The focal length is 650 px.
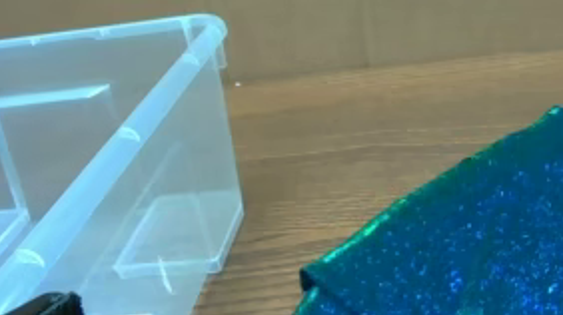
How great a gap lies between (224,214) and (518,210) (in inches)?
7.39

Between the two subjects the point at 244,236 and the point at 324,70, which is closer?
the point at 244,236

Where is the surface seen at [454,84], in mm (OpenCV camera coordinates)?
(155, -65, 564)

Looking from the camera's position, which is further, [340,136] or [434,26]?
[434,26]

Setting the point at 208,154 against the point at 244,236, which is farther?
the point at 244,236

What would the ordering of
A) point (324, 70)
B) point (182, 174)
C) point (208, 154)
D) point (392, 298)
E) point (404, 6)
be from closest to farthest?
point (392, 298) < point (182, 174) < point (208, 154) < point (404, 6) < point (324, 70)

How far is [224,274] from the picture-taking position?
417 mm

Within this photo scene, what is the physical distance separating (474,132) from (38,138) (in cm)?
31.4

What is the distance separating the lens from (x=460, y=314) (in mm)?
295

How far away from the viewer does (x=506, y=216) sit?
1.103 feet

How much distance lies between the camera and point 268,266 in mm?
414

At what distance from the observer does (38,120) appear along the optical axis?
474mm

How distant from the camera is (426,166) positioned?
464 mm

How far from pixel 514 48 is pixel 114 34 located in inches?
14.42

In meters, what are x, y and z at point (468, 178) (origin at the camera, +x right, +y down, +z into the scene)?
(0.109, 0.012, 0.368)

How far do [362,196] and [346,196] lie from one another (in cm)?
1.2

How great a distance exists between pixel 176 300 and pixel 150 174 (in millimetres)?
86

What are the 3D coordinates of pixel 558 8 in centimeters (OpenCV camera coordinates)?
(25.8, -13.8, 56.5)

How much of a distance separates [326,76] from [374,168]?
0.617ft

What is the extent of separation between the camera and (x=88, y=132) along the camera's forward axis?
1.547 ft

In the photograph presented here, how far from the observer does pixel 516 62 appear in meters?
0.576

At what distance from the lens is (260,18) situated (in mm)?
642

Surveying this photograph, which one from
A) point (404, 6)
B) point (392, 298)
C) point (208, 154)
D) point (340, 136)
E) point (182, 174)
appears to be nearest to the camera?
point (392, 298)
